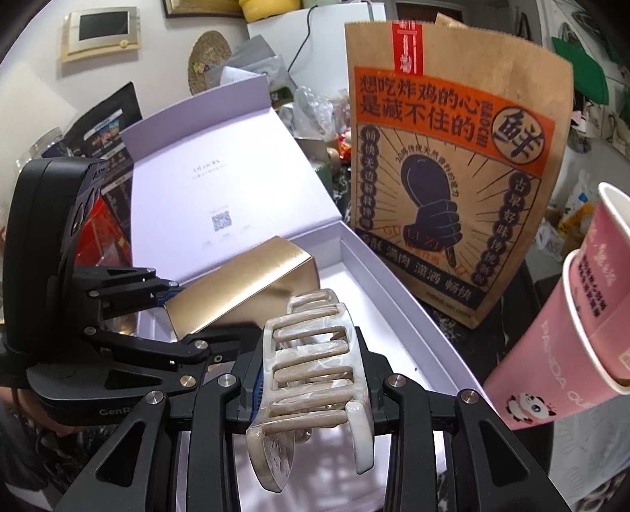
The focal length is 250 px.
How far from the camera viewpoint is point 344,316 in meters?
0.10

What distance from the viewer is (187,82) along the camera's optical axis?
0.56 metres

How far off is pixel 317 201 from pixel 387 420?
0.703 feet

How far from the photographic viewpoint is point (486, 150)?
0.11 meters

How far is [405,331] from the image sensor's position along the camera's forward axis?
184mm

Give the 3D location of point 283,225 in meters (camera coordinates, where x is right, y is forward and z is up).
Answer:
(-0.030, 0.233, 0.029)

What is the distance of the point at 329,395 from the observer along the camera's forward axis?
6.9cm

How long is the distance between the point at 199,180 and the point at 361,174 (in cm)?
18.2

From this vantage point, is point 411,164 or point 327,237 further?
point 327,237

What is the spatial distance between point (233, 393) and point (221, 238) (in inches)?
7.07

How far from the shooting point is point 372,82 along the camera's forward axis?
137 millimetres

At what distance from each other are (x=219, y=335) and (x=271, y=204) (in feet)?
0.50

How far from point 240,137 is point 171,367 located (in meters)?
0.28

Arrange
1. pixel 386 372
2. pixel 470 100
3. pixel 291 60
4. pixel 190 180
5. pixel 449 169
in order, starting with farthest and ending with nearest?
1. pixel 291 60
2. pixel 190 180
3. pixel 449 169
4. pixel 470 100
5. pixel 386 372

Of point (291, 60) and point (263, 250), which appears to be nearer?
point (263, 250)

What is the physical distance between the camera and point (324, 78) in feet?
2.39

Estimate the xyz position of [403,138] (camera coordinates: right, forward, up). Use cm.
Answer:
(6.2, 15.3, 8.4)

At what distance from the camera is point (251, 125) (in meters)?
0.29

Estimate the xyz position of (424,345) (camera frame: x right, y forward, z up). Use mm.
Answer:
(81, 163, -66)

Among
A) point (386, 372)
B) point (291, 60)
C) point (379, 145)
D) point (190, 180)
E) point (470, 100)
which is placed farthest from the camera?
point (291, 60)

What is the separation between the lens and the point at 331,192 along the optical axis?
0.36 m

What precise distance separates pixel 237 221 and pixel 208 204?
0.04 m
